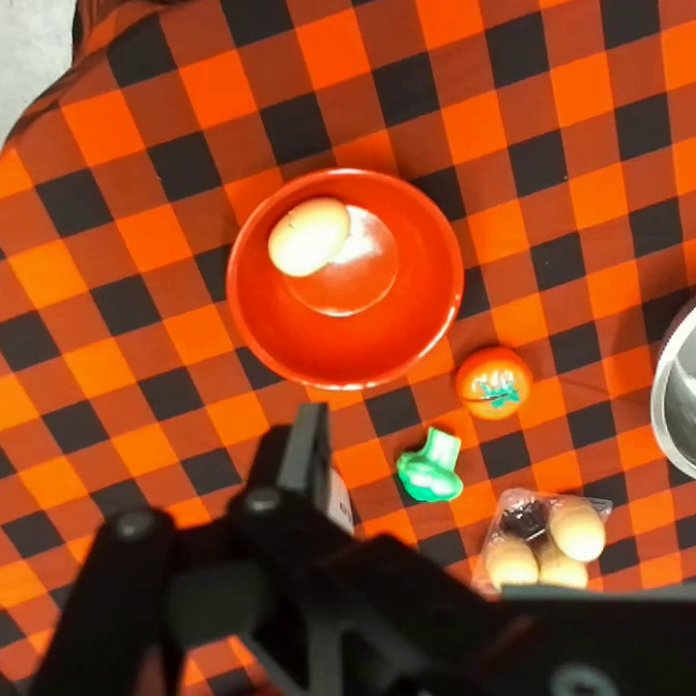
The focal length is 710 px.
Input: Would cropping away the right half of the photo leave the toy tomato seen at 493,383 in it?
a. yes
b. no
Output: b. no
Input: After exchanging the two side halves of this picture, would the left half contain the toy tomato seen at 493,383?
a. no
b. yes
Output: b. yes
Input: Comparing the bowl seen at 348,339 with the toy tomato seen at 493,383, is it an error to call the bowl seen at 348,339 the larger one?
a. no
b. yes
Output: a. no
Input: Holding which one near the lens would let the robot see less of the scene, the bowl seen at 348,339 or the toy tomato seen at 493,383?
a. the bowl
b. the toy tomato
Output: a. the bowl
